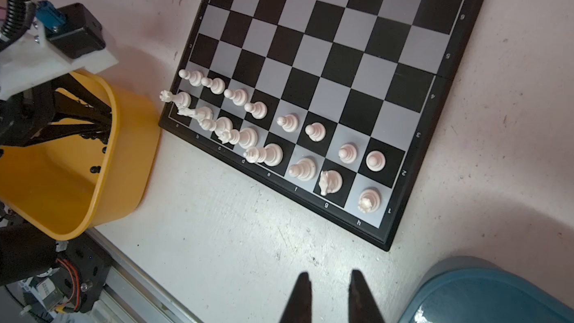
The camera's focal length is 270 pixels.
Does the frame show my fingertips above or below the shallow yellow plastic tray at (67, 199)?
Below.
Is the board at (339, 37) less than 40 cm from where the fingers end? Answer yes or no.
Yes.
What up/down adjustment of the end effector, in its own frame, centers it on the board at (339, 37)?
Up 4.4 cm.
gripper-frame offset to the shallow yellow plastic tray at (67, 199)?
Left 32.4 cm, then down 14.2 cm, then forward 21.5 cm.
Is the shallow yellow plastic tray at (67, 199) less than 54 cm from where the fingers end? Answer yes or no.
Yes.
